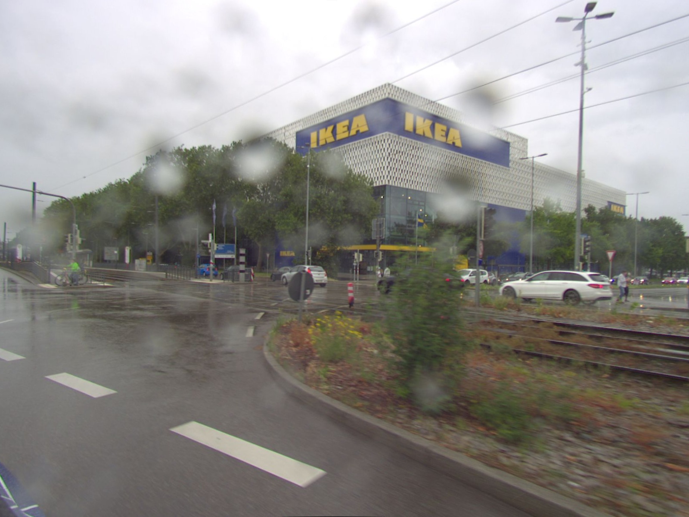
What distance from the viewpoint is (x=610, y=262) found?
27925 millimetres

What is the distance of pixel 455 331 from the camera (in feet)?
31.2

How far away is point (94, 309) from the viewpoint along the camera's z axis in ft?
44.5

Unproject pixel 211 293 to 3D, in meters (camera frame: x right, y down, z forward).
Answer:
(-10.39, 2.65, 33.35)

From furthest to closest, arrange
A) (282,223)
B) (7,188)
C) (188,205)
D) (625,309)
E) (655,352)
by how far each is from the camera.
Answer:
(188,205), (282,223), (7,188), (625,309), (655,352)

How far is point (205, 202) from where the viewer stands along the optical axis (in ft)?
213

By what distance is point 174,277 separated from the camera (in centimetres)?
3735

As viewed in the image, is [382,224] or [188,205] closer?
[382,224]

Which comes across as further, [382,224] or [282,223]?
[282,223]

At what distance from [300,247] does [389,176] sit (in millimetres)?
25769

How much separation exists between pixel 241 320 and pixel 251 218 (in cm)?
5046

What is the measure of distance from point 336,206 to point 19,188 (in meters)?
33.3

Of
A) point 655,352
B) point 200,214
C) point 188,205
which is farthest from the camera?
point 200,214

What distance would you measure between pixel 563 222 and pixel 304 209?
48960 mm

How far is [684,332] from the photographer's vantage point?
34.5 ft

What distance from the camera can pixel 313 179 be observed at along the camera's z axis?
5477cm

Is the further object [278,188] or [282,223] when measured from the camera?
[278,188]

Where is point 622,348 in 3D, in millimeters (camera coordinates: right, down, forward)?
(5228, 1635, 8209)

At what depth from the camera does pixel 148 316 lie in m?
12.1

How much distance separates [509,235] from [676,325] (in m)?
50.8

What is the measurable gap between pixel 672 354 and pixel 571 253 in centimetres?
7504

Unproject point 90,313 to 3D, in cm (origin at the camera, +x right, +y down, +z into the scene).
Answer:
(-761, 161, 1267)

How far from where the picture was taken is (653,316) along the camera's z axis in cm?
1218
